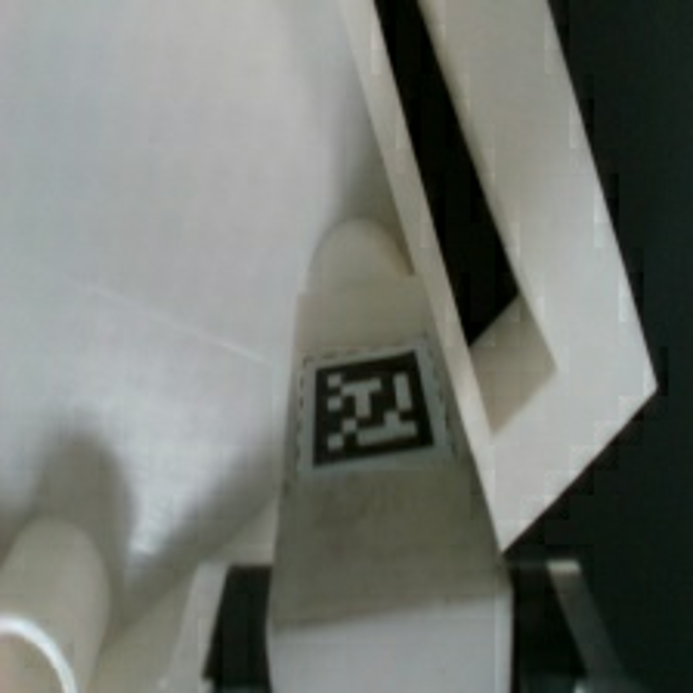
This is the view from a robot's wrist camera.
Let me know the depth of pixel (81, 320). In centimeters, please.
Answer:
Approximately 14.4 cm
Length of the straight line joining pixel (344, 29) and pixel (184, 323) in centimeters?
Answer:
Approximately 6.7 cm
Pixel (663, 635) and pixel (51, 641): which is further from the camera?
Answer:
Pixel (663, 635)
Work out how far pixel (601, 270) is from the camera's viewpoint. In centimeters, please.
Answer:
Approximately 11.7 cm
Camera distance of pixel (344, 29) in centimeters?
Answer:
Approximately 12.6 cm
